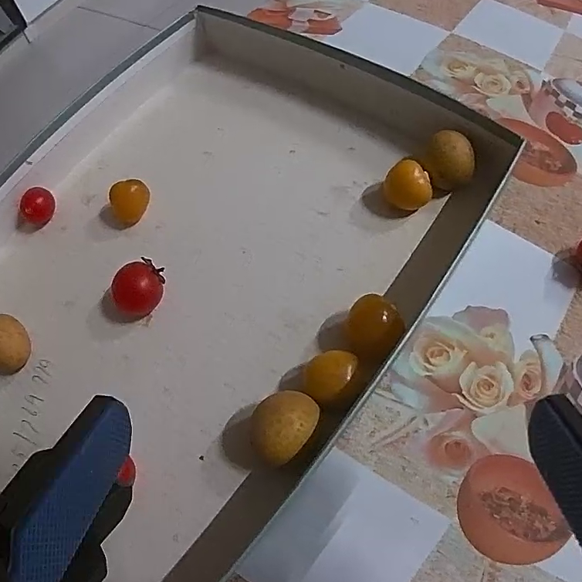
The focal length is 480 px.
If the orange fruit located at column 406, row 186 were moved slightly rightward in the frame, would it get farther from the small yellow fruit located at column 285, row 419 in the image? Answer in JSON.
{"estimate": "yes"}
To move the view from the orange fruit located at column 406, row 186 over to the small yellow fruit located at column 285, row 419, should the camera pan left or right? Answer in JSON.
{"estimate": "left"}
